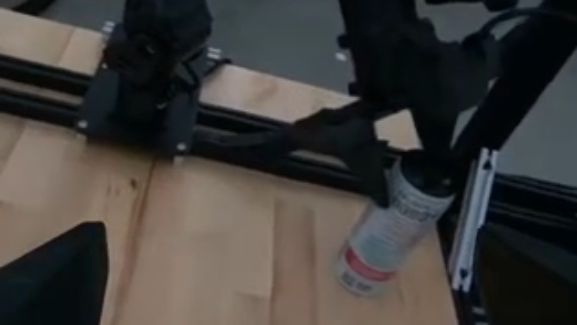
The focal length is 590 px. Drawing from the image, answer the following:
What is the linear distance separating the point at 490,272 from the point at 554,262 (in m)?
0.016

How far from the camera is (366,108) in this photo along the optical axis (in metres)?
0.476

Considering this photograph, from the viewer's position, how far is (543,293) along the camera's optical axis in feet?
0.295

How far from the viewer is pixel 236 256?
1.917 feet

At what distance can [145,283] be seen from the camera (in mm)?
530

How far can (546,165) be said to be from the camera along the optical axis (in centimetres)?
251.8

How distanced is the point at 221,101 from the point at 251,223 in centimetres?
19.1

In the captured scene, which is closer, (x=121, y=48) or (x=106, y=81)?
(x=121, y=48)

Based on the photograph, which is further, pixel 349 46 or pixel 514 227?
pixel 514 227

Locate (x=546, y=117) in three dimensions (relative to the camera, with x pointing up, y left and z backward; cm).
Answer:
(20.8, -118.8, -280.8)

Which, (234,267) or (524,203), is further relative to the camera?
(524,203)

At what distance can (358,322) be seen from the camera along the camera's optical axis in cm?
57.6

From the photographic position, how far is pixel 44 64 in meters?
0.670

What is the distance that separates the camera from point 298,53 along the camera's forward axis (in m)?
2.498

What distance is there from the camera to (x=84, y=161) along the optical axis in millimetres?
609

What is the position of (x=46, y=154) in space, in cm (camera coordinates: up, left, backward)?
(0.8, 25.2, -59.8)

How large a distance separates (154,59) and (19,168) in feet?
0.576

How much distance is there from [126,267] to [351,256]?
21.3 centimetres

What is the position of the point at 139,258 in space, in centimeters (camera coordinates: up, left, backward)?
(-9.0, 14.0, -54.7)

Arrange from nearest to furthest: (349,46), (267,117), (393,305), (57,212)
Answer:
(349,46), (57,212), (393,305), (267,117)

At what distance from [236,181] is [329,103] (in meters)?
0.216

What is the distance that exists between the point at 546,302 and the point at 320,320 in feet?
1.613

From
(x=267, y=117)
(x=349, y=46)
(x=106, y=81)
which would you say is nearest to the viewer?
(x=349, y=46)
